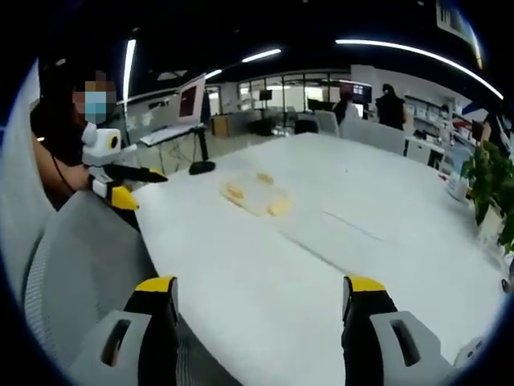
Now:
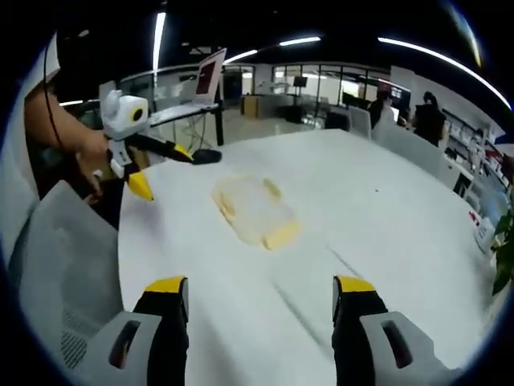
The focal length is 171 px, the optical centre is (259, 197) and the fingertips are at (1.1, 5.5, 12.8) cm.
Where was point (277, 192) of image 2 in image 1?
[270, 180]
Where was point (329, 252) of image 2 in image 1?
[322, 212]
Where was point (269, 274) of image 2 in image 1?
[280, 230]
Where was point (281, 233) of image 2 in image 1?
[280, 205]
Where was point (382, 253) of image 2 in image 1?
[365, 209]
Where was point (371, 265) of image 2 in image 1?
[359, 217]
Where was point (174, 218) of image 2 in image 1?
[192, 211]
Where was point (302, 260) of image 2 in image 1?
[302, 218]
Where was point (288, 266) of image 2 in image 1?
[293, 223]
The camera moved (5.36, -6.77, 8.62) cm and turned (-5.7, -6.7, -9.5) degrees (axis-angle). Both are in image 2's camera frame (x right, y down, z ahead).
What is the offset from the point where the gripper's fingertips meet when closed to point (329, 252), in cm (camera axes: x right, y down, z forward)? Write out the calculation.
Match in image 1: (322, 212)
Lens distortion: too large to triangulate
Estimated depth ≈ 24.2 cm
Right of the camera ≈ 11.0 cm
Down from the camera ≈ 8.5 cm
Offset = (right, down, depth) - fingertips = (11.0, 8.5, 24.2) - (1.1, 5.5, 12.8) = (9.9, 3.0, 11.4) cm
Between the fingers? no
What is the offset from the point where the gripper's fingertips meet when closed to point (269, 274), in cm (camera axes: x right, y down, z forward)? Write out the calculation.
Match in image 1: (280, 230)
Lens distortion: too large to triangulate
Estimated depth ≈ 21.4 cm
Right of the camera ≈ 1.4 cm
Down from the camera ≈ 10.4 cm
Offset = (right, down, depth) - fingertips = (1.4, 10.4, 21.4) - (1.1, 5.5, 12.8) = (0.3, 4.9, 8.6) cm
Between the fingers? no
